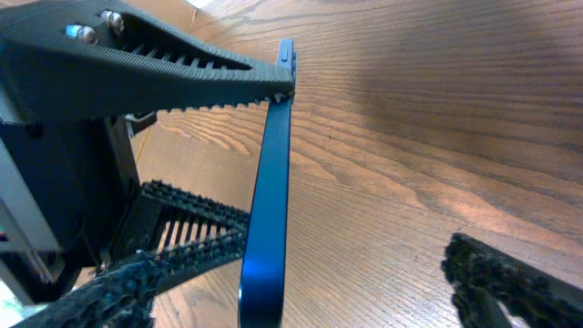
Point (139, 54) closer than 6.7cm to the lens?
nope
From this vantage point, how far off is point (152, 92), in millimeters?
Looks like 83mm.
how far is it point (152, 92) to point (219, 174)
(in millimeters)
Around 374mm.
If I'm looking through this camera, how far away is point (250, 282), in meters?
0.049m from the camera.
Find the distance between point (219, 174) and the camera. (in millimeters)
Somewhere near 449mm.
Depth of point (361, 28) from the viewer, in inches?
That's 12.7in.
